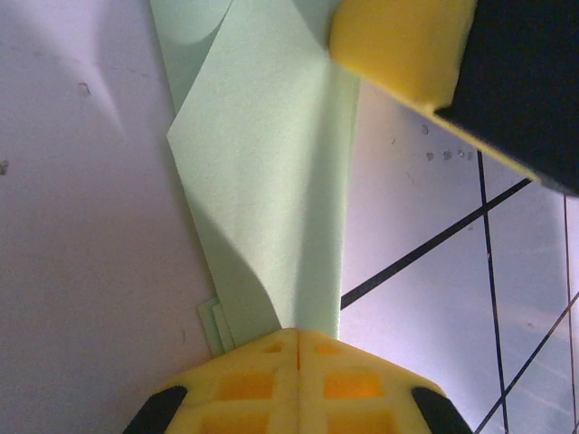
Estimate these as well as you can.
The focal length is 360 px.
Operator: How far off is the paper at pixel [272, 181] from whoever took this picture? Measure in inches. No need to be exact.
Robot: Around 3 in.
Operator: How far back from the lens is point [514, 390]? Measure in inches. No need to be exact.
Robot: Estimated at 7 in.
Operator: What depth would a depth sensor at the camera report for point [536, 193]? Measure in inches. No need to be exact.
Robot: Roughly 7 in.
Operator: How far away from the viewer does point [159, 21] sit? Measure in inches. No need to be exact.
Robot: 3 in, roughly.
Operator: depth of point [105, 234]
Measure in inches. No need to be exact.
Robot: That's 3 in.
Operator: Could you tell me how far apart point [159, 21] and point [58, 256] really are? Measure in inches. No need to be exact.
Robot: My estimate is 2 in.
